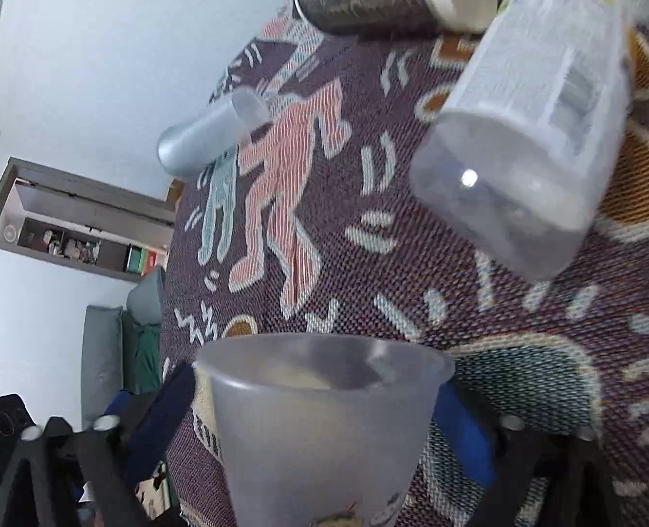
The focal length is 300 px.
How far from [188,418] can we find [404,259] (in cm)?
28.1

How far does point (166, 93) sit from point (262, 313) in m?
2.069

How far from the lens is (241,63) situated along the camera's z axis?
369 millimetres

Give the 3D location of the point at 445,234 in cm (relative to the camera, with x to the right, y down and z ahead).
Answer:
(5.3, -1.3, 12.4)

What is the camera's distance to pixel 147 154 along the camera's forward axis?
2.057 metres

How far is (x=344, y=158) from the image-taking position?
0.188 meters

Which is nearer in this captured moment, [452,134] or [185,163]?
[452,134]

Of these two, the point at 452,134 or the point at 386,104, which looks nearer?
the point at 452,134

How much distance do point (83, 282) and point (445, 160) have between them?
2.597 meters

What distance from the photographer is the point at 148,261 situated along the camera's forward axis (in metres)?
3.346

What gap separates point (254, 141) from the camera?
306 mm

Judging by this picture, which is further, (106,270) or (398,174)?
(106,270)

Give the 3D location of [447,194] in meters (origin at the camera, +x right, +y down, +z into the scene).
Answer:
(0.035, -0.020, 0.078)

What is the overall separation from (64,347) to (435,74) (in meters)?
2.476

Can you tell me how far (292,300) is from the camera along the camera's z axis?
0.190 m

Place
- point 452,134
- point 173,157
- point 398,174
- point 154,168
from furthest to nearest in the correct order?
point 154,168
point 173,157
point 398,174
point 452,134

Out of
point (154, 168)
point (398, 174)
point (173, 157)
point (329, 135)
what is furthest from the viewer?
point (154, 168)

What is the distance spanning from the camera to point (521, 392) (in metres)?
0.084

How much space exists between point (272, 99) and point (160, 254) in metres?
3.698

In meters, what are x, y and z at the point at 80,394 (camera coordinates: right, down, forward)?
(-1.742, 0.926, 1.448)

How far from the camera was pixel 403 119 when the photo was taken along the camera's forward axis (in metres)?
0.158

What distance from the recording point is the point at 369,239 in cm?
15.5

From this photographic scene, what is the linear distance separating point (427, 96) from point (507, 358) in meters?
0.143
